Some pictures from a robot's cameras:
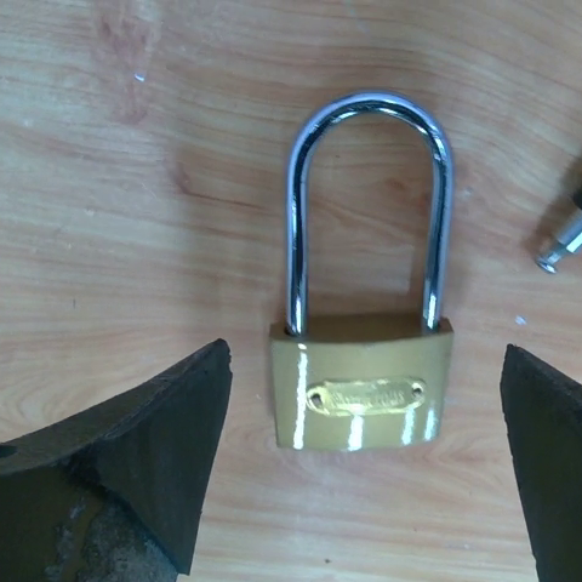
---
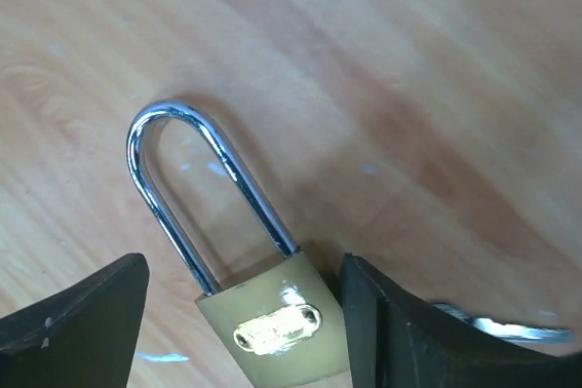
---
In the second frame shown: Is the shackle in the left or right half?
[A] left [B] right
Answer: A
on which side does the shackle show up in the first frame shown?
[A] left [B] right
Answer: B
